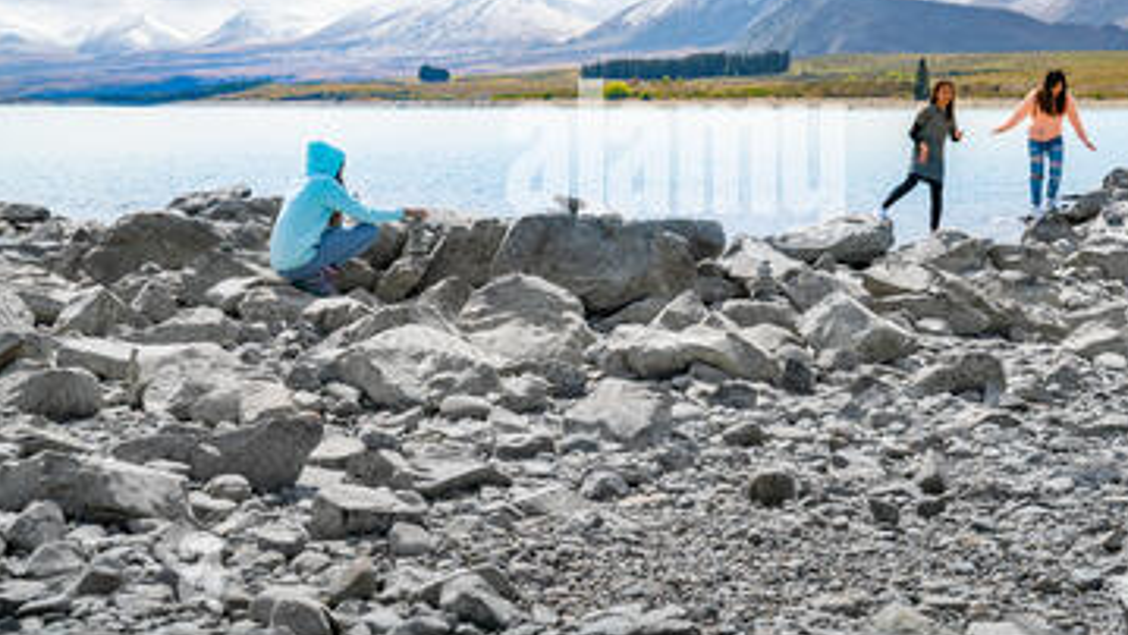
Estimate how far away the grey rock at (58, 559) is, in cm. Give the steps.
Opposite edges: (23, 566), (82, 554)
Real size ≈ 25.1 cm
Size in pixels = sqrt((82 - 23)^2 + (566 - 554)^2) = 60 px
Focal length ≈ 1240 px
Depth = focal length * real size / size in pixels = 1240 * 25.1 / 60 = 518.7 cm
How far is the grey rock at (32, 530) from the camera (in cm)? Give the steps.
Opposite edges: (7, 529), (66, 529)
Real size ≈ 26.0 cm
Size in pixels = 66 - 7 = 59 px
Depth = focal length * real size / size in pixels = 1240 * 26.0 / 59 = 546.4 cm
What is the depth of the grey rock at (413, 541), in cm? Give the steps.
Opposite edges: (387, 539), (434, 539)
Real size ≈ 21.2 cm
Size in pixels = 434 - 387 = 47 px
Depth = focal length * real size / size in pixels = 1240 * 21.2 / 47 = 559.3 cm
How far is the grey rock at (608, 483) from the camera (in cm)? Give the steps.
Opposite edges: (580, 489), (629, 484)
Real size ≈ 26.3 cm
Size in pixels = sqrt((629 - 580)^2 + (489 - 484)^2) = 49 px
Depth = focal length * real size / size in pixels = 1240 * 26.3 / 49 = 665.6 cm
